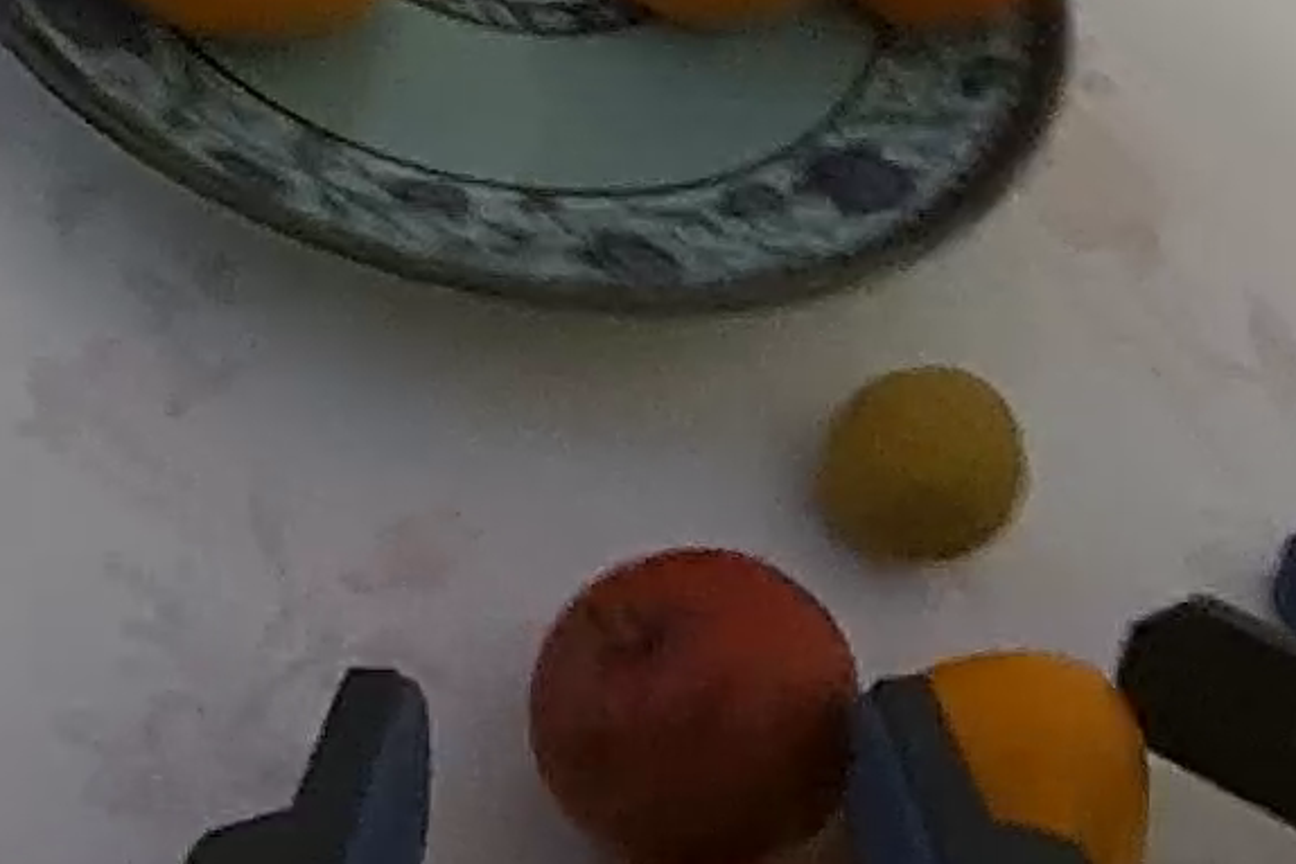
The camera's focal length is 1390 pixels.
Input: Guess how far the red apple located at (687, 693) is from the lens.
Output: 11.2 centimetres
Input: camera to the blue-patterned plate located at (513, 134) distance pls
Output: 17.4 centimetres
Input: How much distance lies between the small greenish fruit located at (926, 470) and the red apple located at (687, 693), point to point?
Output: 5.4 centimetres
